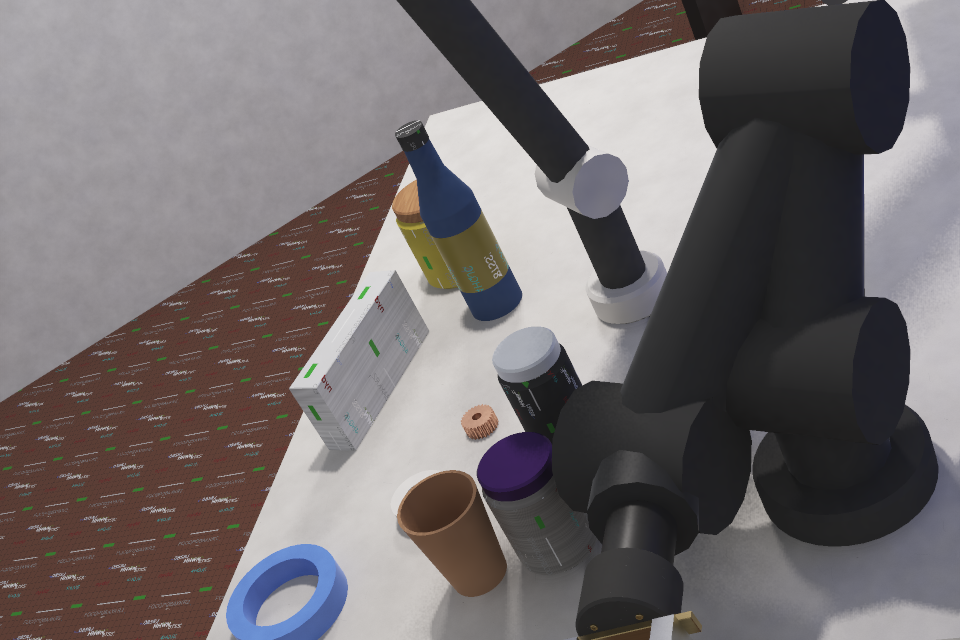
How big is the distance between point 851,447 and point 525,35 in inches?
119.89

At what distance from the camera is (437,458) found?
125.5cm

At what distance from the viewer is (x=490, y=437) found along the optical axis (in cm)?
124.7

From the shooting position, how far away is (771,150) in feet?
2.95

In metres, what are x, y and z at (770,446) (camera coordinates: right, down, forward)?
(0.232, 0.101, 1.036)

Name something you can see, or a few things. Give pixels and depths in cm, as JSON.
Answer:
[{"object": "cup", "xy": [459, 542], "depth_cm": 104.4}, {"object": "box", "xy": [360, 361], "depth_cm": 132.9}]

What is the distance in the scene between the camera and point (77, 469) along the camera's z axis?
3175 millimetres

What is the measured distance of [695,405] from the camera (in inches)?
36.63

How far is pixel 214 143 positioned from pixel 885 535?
2.89 m

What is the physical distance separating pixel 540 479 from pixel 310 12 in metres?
2.76

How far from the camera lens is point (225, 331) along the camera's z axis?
341.2 cm

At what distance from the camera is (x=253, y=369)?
126.15 inches

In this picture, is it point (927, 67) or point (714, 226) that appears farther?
point (927, 67)

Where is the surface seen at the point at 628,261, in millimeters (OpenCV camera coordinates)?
(146, -57, 1274)

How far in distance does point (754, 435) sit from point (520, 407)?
202 mm

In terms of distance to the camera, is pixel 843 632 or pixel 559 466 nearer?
pixel 843 632

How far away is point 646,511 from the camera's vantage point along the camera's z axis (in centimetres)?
90.6

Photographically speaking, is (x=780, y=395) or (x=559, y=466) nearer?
(x=780, y=395)
